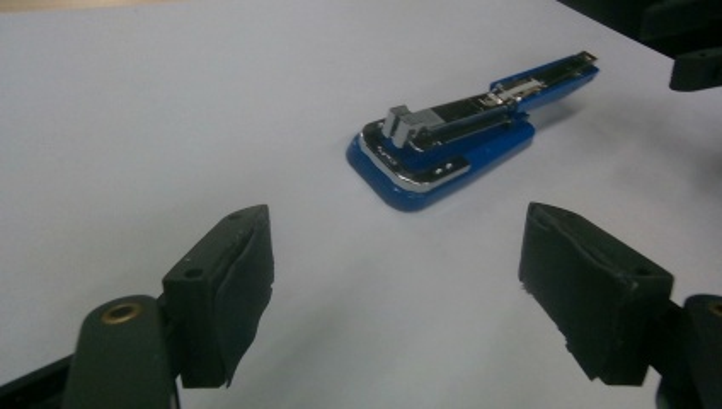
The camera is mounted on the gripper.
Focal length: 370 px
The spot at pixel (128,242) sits 15.2 centimeters from the camera.
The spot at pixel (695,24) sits 26.0 centimeters from the camera.
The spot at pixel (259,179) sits 18.9 centimeters from the camera.
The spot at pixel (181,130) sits 20.0 centimeters from the camera.
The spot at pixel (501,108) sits 22.9 centimeters from the camera.
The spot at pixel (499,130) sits 24.2 centimeters from the camera.
